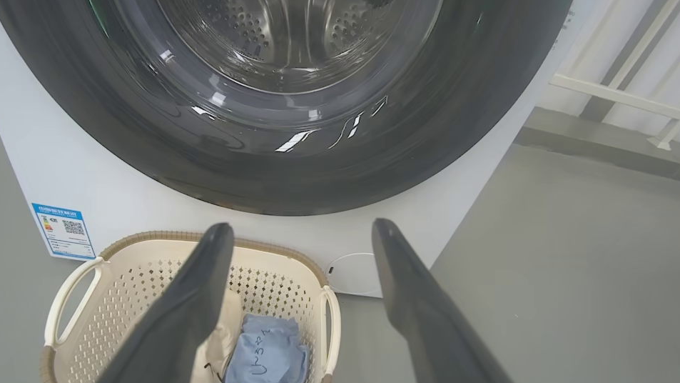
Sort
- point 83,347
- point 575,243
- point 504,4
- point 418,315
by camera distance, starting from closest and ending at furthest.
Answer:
point 418,315 → point 504,4 → point 83,347 → point 575,243

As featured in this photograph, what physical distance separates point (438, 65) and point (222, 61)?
0.222 meters

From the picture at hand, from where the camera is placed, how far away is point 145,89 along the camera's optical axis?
32.4cm

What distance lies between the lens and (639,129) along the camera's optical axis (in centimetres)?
142.6

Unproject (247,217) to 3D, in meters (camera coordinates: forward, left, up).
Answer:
(0.464, 0.123, -0.035)

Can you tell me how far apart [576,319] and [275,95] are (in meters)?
0.698

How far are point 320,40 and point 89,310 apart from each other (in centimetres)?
39.3

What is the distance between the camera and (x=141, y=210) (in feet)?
1.451

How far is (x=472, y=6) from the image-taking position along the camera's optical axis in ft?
0.968

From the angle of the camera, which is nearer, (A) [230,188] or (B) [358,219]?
(A) [230,188]

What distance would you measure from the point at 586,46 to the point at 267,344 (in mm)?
1332

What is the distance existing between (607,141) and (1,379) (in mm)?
1671

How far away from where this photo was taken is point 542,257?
823mm

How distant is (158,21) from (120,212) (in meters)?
0.254

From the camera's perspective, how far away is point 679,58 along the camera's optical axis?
3.785 ft

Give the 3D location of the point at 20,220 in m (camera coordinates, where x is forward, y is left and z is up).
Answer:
(0.538, 0.529, -0.050)

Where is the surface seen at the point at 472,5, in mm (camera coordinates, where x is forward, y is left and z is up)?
(296, -111, 157)

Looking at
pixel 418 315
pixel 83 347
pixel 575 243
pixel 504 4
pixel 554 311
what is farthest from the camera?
pixel 575 243

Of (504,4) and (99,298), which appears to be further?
(99,298)

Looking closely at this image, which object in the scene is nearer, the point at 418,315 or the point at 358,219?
the point at 418,315

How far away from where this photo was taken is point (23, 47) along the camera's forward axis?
0.275m

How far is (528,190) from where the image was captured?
3.391 ft

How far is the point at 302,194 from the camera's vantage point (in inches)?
15.32
